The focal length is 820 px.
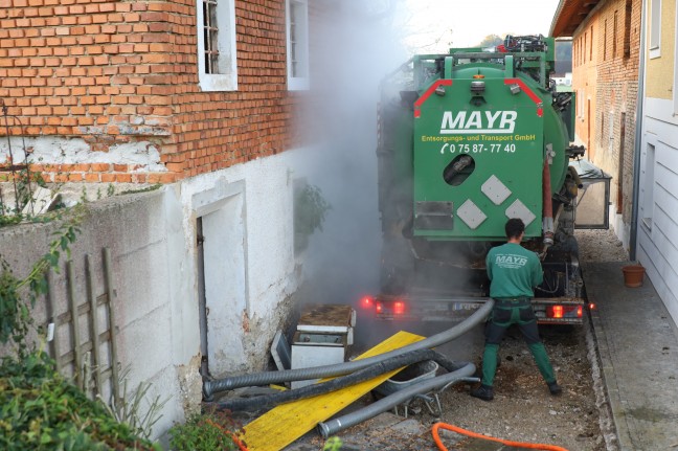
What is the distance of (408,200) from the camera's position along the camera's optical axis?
30.3ft

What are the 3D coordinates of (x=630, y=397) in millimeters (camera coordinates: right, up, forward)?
(2617, -1541, 7363)

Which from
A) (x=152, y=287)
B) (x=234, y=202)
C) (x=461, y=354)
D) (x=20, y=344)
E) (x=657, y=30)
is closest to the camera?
(x=20, y=344)

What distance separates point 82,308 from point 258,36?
431 centimetres

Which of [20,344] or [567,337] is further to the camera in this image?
[567,337]

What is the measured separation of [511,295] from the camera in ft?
26.1

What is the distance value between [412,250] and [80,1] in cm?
469

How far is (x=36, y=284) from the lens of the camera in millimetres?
4441

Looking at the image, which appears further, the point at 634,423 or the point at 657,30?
the point at 657,30

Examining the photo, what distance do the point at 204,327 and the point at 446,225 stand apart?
2.72 m

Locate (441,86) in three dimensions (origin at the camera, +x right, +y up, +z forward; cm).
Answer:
(104, 141, 834)

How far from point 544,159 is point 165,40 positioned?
14.4ft

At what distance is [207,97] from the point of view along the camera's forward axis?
7.05 metres

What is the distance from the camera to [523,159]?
8414 mm

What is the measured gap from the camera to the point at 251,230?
8383mm

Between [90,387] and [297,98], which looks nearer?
[90,387]

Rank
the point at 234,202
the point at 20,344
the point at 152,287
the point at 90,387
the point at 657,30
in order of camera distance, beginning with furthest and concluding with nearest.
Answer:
1. the point at 657,30
2. the point at 234,202
3. the point at 152,287
4. the point at 90,387
5. the point at 20,344

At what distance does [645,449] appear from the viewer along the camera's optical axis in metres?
6.30

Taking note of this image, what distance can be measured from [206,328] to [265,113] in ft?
7.70

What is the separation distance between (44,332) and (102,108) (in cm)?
227

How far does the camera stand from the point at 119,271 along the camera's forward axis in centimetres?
554

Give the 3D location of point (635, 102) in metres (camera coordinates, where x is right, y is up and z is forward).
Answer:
(5.36, 2.23, 14.82)

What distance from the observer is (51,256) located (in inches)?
177
